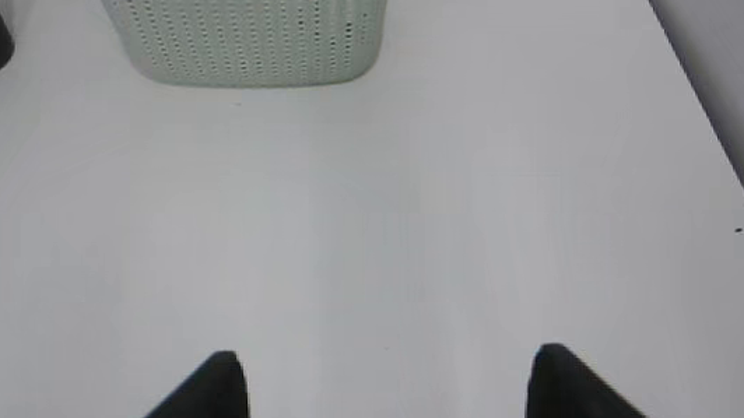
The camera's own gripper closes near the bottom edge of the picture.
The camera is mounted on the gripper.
Operator: Identify whether the basket at (244, 9) is left or right of the gripper in the image.
Robot: left
Operator: Tell me the distance from the viewpoint to the basket at (244, 9).
Robot: 17.8 inches
